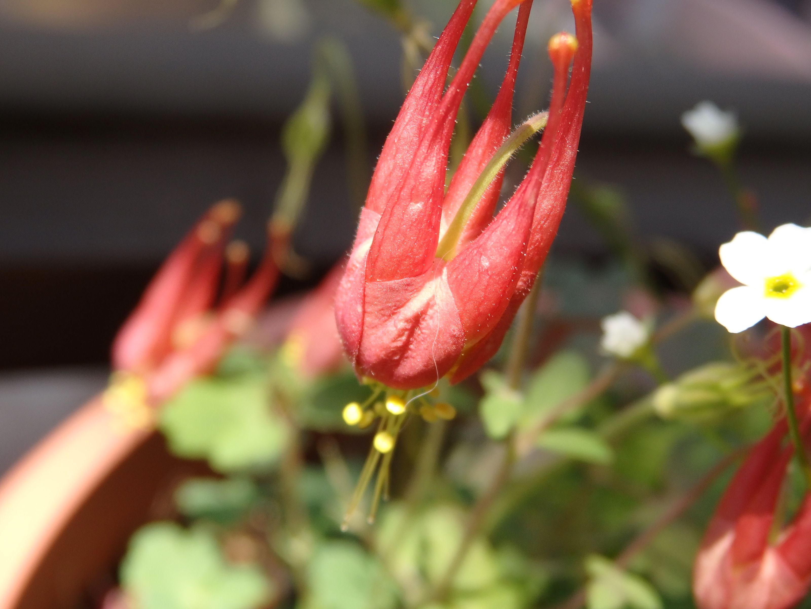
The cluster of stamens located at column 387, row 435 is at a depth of 9.2 cm.
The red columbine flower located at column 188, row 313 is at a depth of 14.9 cm.
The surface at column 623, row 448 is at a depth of 13.7 cm.
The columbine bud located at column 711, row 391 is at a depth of 10.2 cm.
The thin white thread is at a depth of 8.1 cm.
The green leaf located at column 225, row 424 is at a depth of 14.1 cm.
